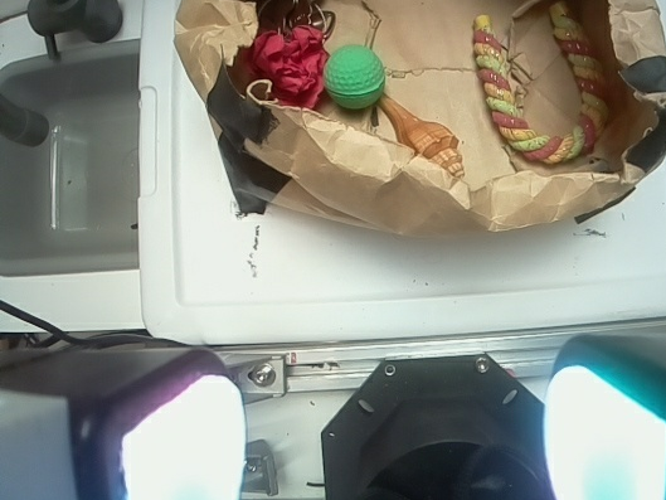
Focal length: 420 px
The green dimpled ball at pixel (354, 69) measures 3.9 centimetres across.
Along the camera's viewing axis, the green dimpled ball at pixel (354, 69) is 26.1 centimetres out.
